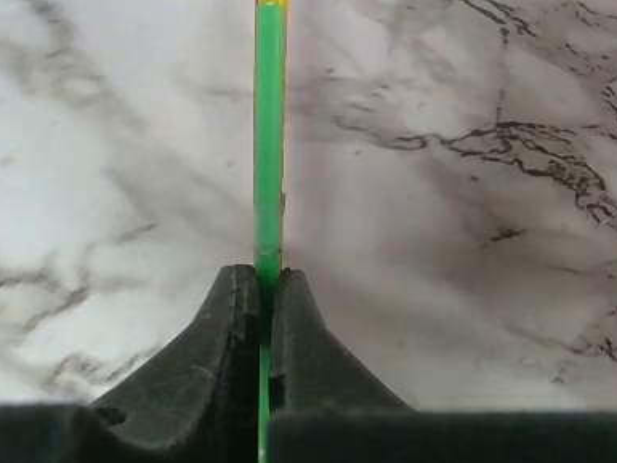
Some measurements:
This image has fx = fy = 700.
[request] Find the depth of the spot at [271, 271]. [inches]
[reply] ~5.6 inches.
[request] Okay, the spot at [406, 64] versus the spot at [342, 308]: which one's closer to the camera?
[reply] The spot at [406, 64].
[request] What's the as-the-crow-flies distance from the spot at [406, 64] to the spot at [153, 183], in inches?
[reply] ~2.5 inches.
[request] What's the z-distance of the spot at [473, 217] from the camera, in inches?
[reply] ~6.3 inches.
